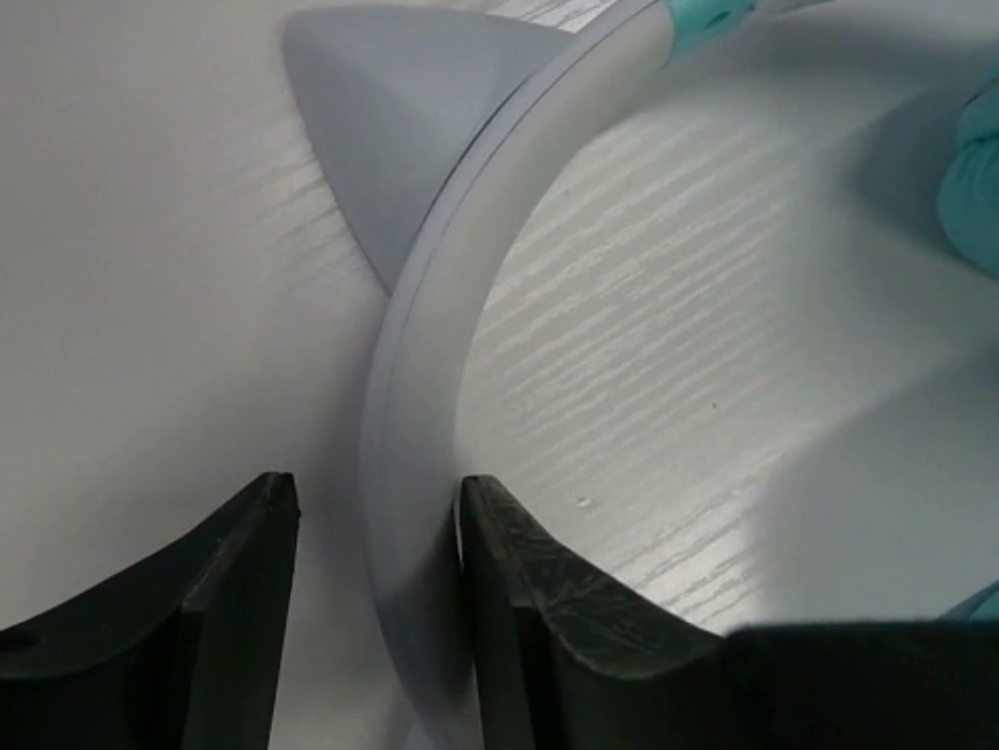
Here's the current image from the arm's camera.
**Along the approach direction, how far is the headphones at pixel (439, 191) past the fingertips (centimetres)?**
2.2

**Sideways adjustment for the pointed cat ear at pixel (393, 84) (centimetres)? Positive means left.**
-0.4

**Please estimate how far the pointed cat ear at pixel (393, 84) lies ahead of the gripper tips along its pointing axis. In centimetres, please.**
4.6

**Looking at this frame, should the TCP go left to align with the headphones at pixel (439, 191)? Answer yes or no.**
no

